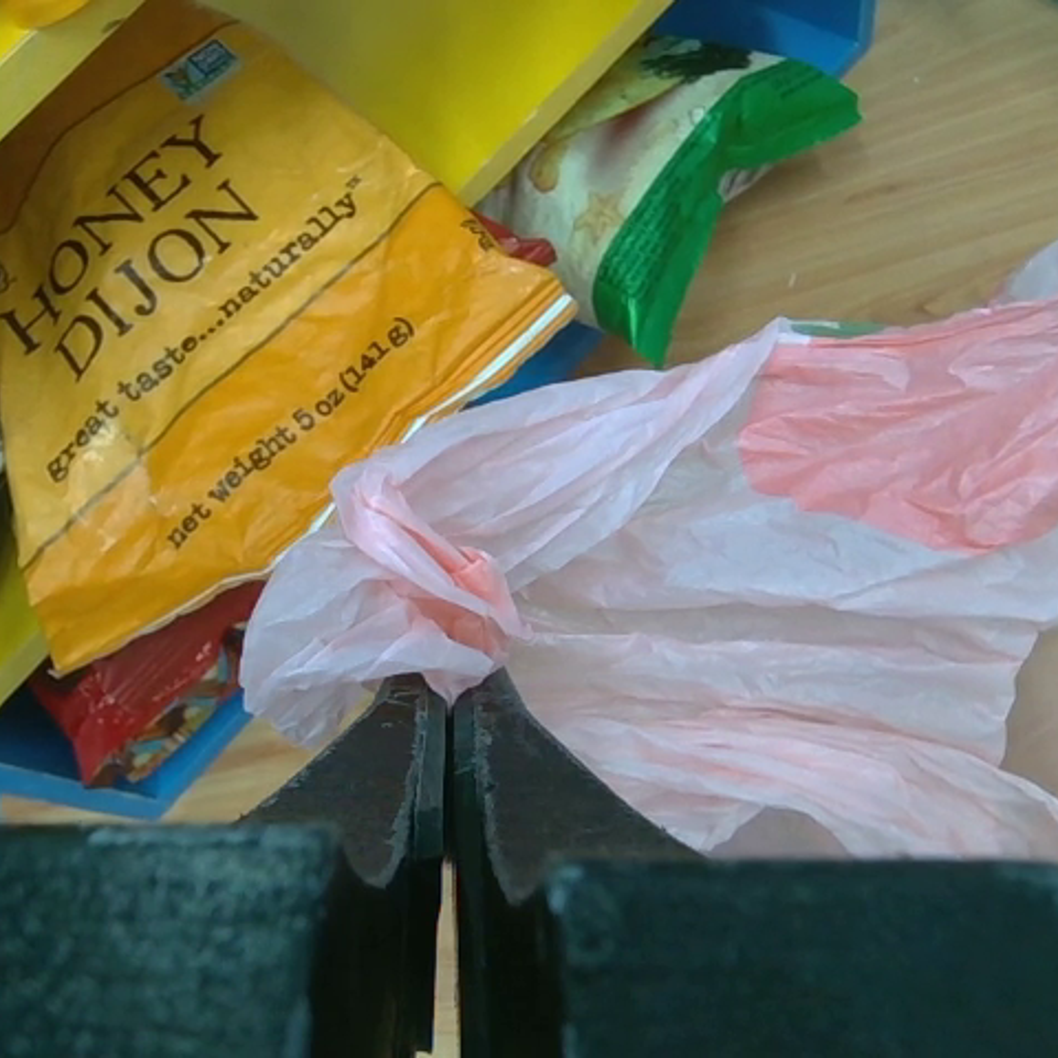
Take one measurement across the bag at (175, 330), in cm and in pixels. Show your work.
Real size ≈ 14.9 cm
Edge pixels: (11, 486), (382, 137)
Size in the image = √((382 - 11)² + (486 - 137)²) = 509 px
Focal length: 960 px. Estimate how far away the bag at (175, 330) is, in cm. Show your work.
Depth = focal length × real size / size in the image = 960 × 14.9 / 509 = 28.1 cm
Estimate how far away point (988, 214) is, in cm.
41.8
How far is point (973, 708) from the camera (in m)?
0.152
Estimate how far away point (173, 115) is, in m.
0.293
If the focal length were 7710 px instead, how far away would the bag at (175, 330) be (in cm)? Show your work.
Depth = focal length × real size / size in the image = 7710 × 14.9 / 509 = 225.7 cm
